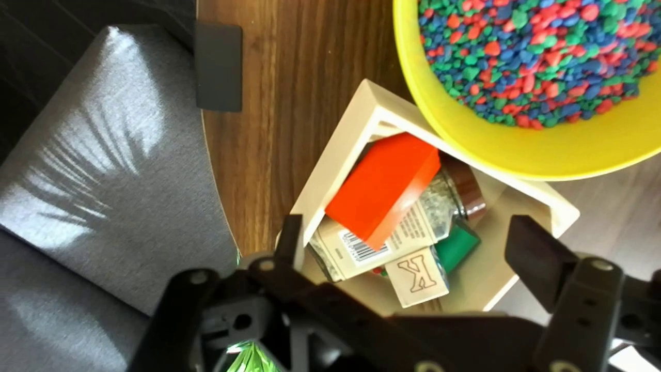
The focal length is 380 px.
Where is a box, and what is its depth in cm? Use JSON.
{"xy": [341, 146], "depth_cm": 21.3}
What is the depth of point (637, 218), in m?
0.285
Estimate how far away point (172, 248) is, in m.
1.052
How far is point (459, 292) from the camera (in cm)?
26.4
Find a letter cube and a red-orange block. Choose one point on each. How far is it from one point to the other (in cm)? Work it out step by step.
Letter cube: pixel (417, 279), depth ≈ 23.0 cm
Red-orange block: pixel (384, 186), depth ≈ 19.1 cm
Offset across the image ≈ 6.2 cm
Depth offset = 23.0 - 19.1 = 3.9 cm
Straight-line distance = √(offset across the image² + depth offset²) = √(6.2² + 3.9²) = 7.3 cm
